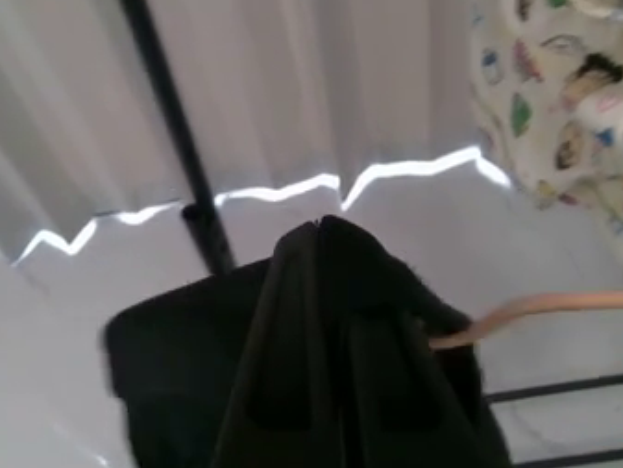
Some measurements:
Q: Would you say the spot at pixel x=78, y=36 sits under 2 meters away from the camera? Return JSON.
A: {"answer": true}
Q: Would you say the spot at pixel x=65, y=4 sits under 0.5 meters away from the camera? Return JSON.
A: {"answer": false}
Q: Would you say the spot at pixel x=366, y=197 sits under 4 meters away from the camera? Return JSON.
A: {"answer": true}
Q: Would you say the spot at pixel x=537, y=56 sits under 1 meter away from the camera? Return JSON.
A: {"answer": true}
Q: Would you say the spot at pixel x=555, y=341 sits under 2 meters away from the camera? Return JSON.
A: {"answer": true}
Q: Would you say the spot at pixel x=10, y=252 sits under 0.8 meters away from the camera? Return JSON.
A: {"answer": false}
